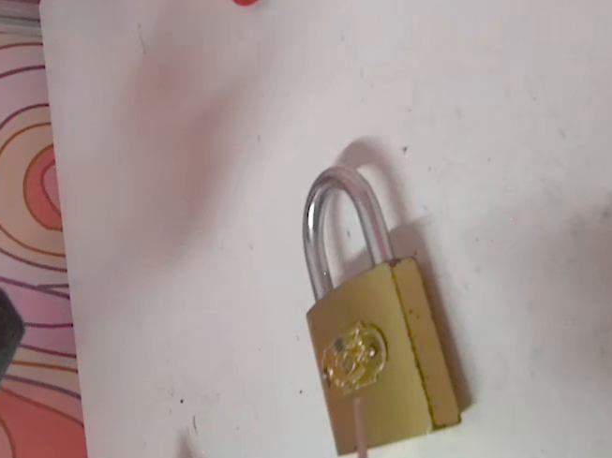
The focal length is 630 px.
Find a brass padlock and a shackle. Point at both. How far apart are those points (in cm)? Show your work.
Brass padlock: pixel (378, 347), depth ≈ 15.5 cm
Shackle: pixel (340, 180), depth ≈ 17.6 cm
Difference across the image ≈ 4.1 cm
Depth difference = 17.6 − 15.5 = 2.1 cm
Total distance = √(difference across the image² + depth difference²) = √(4.1² + 2.1²) = 4.6 cm
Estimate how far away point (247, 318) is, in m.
0.256
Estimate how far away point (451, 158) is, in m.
0.154
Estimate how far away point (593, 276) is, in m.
0.122
